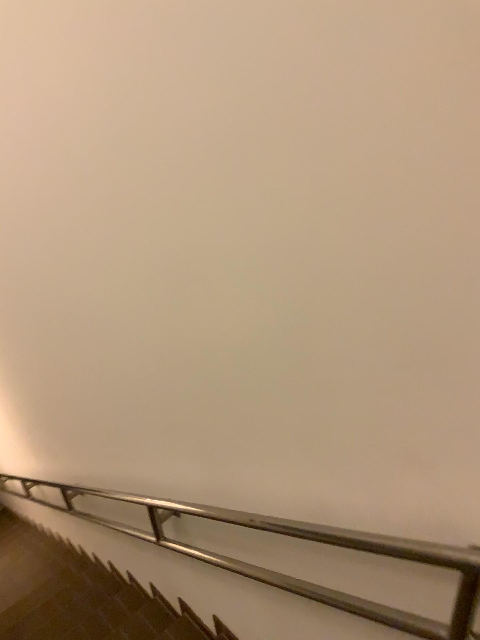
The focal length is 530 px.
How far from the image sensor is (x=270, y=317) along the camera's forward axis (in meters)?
1.02

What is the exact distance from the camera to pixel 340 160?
0.74 metres

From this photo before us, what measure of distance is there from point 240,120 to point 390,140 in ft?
0.92

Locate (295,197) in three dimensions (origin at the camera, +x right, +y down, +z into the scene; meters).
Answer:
(0.09, -0.18, 0.84)

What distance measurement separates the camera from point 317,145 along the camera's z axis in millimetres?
763

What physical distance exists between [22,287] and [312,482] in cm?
161

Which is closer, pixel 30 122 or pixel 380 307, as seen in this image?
pixel 380 307

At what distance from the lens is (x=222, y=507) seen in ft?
5.18

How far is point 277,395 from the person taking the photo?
1.11 metres

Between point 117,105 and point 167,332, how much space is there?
21.9 inches

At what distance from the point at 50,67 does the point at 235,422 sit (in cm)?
96

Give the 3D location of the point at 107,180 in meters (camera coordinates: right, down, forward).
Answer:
(-0.32, -0.32, 1.28)

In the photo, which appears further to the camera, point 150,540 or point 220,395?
point 150,540

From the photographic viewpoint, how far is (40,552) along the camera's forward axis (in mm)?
4051

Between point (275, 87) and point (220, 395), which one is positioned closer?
point (275, 87)

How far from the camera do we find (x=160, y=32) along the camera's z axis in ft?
3.02

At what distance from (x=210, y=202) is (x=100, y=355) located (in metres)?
0.99

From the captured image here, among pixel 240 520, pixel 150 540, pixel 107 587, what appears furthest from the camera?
pixel 107 587

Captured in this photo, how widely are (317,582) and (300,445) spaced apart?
377 millimetres

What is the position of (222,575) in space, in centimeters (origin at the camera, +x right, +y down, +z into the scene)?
(-6, 91, 185)

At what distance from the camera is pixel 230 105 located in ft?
2.82

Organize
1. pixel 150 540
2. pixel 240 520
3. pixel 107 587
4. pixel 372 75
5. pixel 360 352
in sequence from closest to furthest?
pixel 372 75 → pixel 360 352 → pixel 240 520 → pixel 150 540 → pixel 107 587

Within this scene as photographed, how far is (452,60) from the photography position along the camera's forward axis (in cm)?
57
